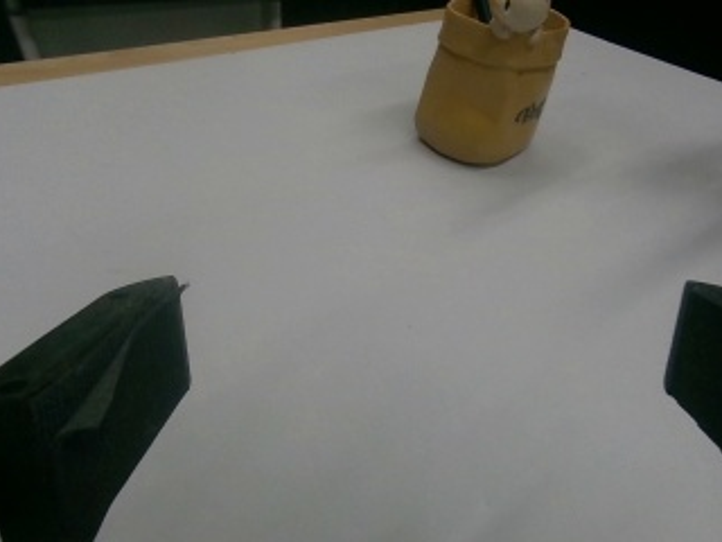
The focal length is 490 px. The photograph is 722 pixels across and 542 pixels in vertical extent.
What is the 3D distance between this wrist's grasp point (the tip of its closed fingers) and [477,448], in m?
0.076

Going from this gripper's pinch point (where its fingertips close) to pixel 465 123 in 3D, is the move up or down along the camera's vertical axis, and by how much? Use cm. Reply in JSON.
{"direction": "up", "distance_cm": 9.4}

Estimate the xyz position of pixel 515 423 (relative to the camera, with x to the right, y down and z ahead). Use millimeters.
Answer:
(55, 54, 171)

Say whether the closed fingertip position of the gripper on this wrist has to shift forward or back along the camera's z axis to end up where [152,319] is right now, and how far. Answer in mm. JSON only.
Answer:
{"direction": "back", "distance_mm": 40}

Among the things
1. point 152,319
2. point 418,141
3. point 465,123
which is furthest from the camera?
point 418,141

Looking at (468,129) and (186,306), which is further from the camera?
(468,129)

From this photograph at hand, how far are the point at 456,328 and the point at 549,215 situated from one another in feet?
0.356

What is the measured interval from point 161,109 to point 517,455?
11.63 inches

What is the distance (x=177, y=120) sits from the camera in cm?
31.3

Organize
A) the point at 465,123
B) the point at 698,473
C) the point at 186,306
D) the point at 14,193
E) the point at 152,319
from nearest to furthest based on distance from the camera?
the point at 152,319 → the point at 698,473 → the point at 186,306 → the point at 14,193 → the point at 465,123

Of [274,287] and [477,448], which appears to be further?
[274,287]

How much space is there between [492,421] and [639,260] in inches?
5.37

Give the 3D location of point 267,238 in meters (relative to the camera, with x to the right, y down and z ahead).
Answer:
(-0.044, -0.015, 0.235)

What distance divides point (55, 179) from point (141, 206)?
0.052 m

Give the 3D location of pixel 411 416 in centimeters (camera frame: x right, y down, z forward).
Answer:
(1.8, 5.1, 17.0)

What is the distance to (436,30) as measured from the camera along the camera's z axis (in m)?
0.515

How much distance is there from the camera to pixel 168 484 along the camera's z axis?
0.479 feet

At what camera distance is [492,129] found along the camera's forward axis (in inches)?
11.12

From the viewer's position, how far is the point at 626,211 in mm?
280

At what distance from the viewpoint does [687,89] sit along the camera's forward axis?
443mm

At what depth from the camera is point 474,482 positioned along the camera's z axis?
154 millimetres

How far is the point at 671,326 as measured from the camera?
21.4cm

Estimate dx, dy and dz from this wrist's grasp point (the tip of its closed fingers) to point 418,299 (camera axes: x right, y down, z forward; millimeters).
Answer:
(12, 5, 100)

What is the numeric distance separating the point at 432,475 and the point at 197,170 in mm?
203

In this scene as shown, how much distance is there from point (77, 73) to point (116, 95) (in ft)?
0.339

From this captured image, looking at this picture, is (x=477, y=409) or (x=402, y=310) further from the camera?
(x=402, y=310)

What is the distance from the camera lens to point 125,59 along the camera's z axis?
0.424 m
